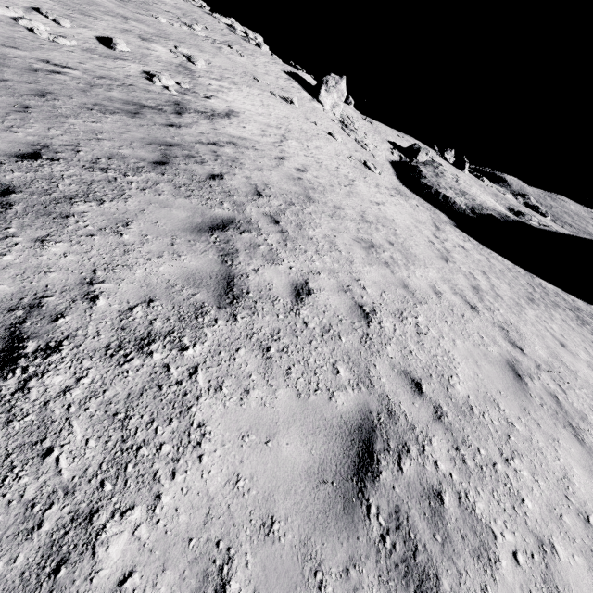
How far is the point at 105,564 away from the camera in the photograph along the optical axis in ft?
5.44

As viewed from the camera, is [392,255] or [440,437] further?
[392,255]

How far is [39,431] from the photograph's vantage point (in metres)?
2.01

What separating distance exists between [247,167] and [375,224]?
4.44m

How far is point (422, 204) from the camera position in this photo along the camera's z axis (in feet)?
76.1

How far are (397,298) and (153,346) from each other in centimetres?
444

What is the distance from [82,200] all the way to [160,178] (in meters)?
1.85

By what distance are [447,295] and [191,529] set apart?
704cm

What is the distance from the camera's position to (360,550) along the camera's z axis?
216 cm

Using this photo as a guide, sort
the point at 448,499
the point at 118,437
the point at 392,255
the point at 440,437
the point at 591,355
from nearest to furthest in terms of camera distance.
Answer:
the point at 118,437 < the point at 448,499 < the point at 440,437 < the point at 392,255 < the point at 591,355

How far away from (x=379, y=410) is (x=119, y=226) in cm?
412

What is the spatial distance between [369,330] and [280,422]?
2.17m

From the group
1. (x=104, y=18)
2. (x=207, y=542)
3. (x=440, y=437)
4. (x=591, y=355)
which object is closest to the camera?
(x=207, y=542)

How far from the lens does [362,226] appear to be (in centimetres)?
893

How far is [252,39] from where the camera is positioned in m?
33.7

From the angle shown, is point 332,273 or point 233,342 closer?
point 233,342

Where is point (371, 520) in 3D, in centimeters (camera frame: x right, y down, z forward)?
(59, 177, 235)

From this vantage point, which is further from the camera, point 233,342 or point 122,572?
point 233,342

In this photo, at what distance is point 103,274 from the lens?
331 cm

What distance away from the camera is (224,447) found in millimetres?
2375

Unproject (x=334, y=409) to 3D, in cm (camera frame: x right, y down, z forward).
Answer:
(39, 116, 306)

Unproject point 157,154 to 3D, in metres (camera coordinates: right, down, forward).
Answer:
(-3.20, -3.26, 6.80)

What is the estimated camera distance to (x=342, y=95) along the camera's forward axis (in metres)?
30.7
